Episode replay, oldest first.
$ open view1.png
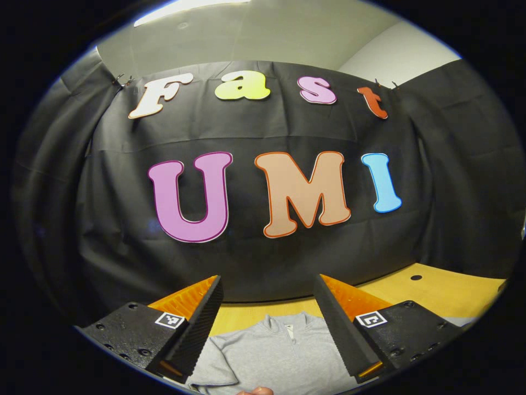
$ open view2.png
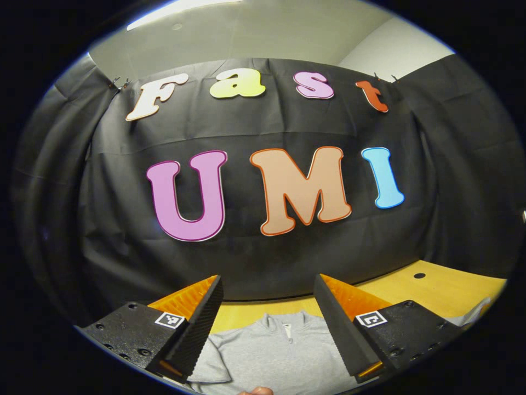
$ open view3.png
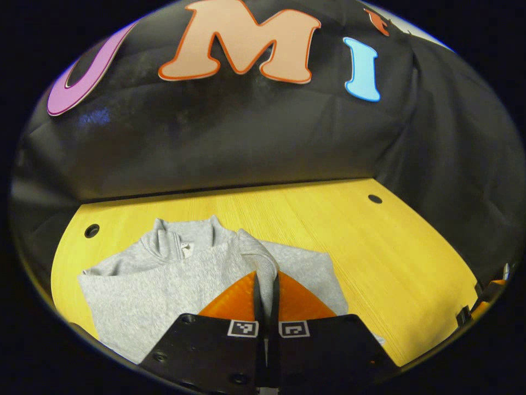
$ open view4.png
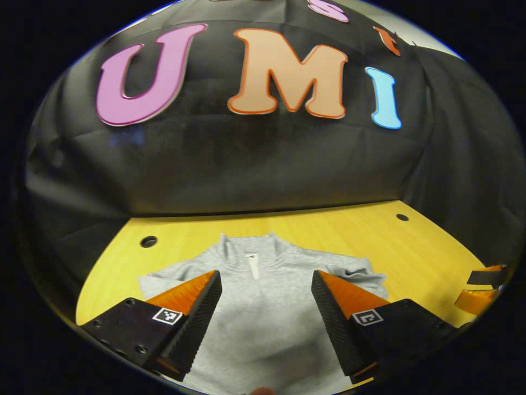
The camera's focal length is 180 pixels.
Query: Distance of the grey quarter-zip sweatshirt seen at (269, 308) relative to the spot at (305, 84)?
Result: 558 millimetres
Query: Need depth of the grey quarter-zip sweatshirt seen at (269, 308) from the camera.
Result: 215 millimetres
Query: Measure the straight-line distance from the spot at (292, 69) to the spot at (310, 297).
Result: 568 millimetres
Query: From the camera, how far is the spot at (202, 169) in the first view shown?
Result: 546 millimetres
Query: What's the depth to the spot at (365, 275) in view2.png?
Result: 556 millimetres
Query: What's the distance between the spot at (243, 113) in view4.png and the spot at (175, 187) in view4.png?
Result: 281 millimetres
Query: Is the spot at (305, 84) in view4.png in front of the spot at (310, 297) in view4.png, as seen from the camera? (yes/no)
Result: No
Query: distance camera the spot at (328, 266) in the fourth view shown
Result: 291 millimetres
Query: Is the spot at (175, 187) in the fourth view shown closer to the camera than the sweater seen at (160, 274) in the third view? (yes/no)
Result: No
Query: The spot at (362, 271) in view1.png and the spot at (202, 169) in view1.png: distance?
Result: 752 millimetres
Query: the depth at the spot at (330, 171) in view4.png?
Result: 497 millimetres
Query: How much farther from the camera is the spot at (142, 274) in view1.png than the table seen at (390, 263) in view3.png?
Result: 218 millimetres
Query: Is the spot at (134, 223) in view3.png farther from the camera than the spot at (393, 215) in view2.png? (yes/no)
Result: No
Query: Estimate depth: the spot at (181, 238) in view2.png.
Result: 544 millimetres
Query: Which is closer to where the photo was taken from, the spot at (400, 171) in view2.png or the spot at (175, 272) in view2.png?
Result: The spot at (175, 272) in view2.png
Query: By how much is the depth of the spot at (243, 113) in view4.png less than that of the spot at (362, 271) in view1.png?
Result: 194 millimetres
